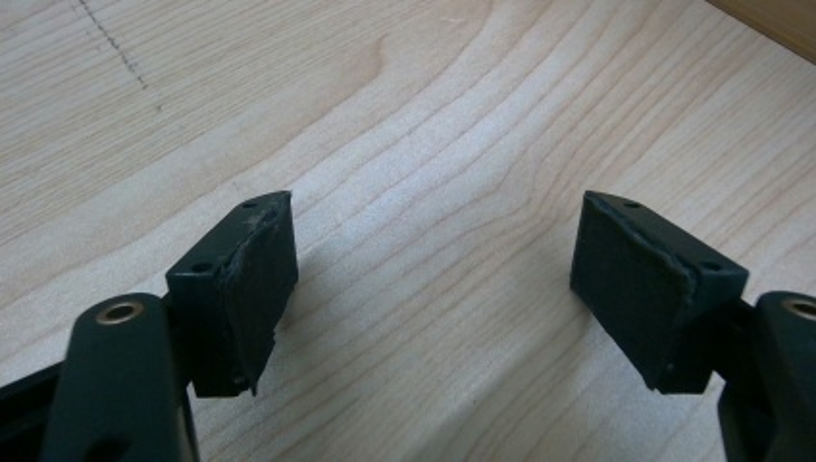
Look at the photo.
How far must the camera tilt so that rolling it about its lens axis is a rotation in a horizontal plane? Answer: 25°.
